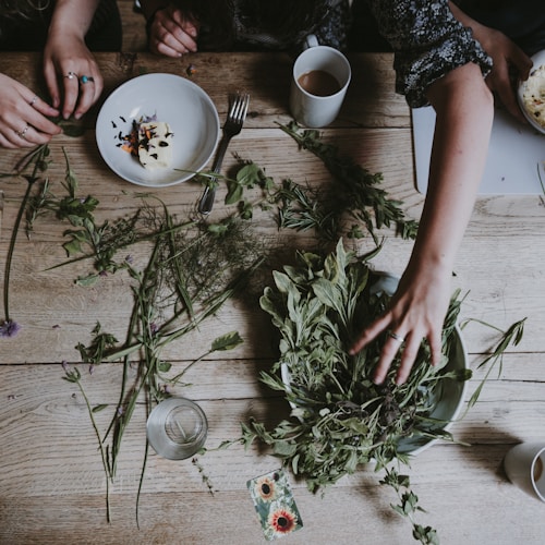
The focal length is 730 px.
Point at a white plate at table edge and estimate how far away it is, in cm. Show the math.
Pixel: (167, 109)
Endpoints: (96, 129), (219, 124)
Span in pixels = √((219 − 96)² + (129 − 124)²) = 123 px
Real span ≈ 18.3 cm
Distance = focal length × real span / span in pixels = 730 × 18.3 / 123 = 108.6 cm
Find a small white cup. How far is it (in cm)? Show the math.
Pixel: (315, 103)
Endpoints: (312, 126), (325, 46)
Span in pixels = √((325 − 312)² + (126 − 46)²) = 81 px
Real span ≈ 11.7 cm
Distance = focal length × real span / span in pixels = 730 × 11.7 / 81 = 105.4 cm
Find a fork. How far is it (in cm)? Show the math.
Pixel: (227, 137)
Endpoints: (202, 213), (243, 94)
Span in pixels = √((243 − 202)² + (213 − 94)²) = 126 px
Real span ≈ 18.7 cm
Distance = focal length × real span / span in pixels = 730 × 18.7 / 126 = 108.3 cm
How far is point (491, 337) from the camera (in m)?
1.054
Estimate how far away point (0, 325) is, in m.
1.041
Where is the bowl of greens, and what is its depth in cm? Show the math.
Pixel: (344, 379)
Endpoints: (299, 253), (388, 462)
Span in pixels = √((388 − 299)² + (462 − 253)²) = 227 px
Real span ≈ 30.3 cm
Distance = focal length × real span / span in pixels = 730 × 30.3 / 227 = 97.4 cm
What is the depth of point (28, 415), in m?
1.018
